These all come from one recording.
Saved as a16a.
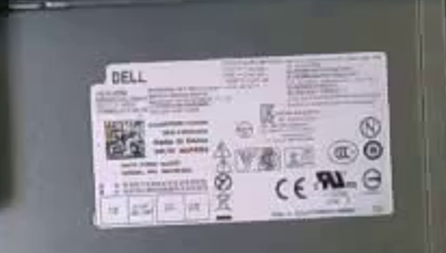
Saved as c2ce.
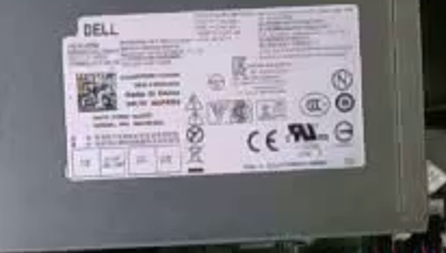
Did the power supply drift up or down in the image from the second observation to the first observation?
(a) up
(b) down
b
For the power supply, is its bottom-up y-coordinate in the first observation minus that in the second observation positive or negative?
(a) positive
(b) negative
b
